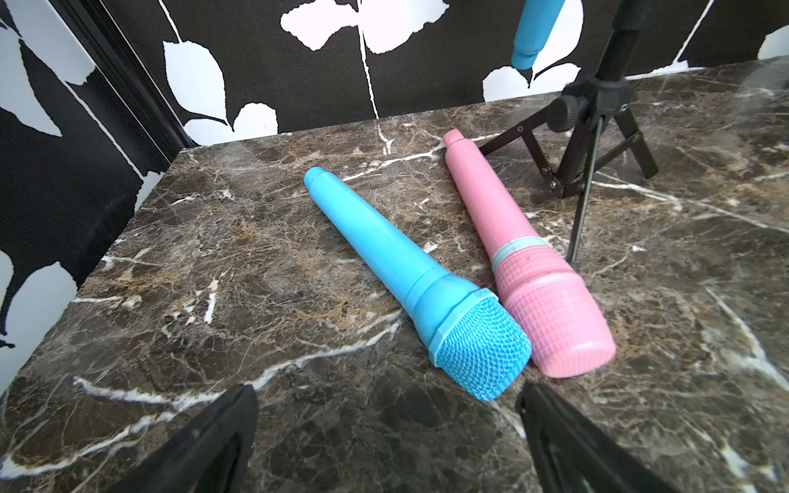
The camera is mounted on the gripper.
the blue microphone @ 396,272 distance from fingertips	8.6 centimeters
